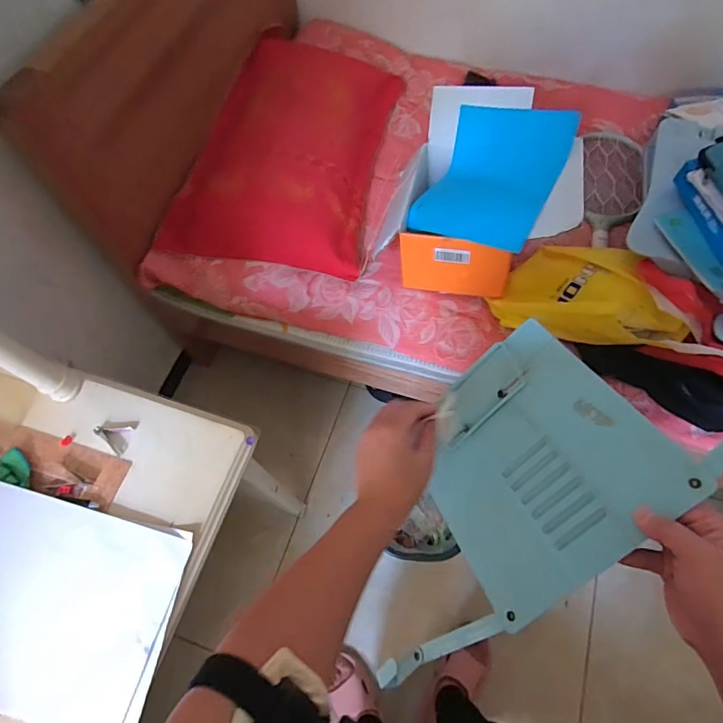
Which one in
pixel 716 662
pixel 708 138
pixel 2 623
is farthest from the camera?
pixel 708 138

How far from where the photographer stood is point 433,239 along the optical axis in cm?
91.2

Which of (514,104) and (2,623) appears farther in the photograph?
(514,104)

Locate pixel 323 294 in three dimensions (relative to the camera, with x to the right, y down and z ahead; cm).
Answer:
(-9.1, -16.0, 107.4)

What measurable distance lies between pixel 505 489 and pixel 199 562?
0.377m

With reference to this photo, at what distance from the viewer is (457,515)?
45.7 cm

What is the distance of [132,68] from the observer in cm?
91.1

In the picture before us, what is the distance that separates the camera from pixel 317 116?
44.33 inches

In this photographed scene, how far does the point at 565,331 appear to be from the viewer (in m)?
0.868

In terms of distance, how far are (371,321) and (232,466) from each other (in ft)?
1.789

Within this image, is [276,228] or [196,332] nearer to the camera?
[276,228]

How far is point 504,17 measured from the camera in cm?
135.2

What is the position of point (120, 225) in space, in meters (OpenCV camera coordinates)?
(-0.556, -0.314, 1.039)

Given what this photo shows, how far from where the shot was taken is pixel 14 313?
0.864m

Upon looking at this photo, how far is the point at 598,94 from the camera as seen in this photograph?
1229 mm

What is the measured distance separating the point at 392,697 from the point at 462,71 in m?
1.783

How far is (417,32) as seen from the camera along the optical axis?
4.735 feet

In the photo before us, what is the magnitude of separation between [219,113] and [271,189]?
0.269 metres

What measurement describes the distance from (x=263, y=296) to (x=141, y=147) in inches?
16.74

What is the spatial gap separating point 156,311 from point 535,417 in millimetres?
1173

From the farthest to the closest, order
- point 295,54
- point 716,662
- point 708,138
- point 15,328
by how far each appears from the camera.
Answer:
1. point 295,54
2. point 708,138
3. point 15,328
4. point 716,662

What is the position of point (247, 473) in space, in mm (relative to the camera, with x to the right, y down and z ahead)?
(-225, 222, 888)

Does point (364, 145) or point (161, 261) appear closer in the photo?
point (161, 261)
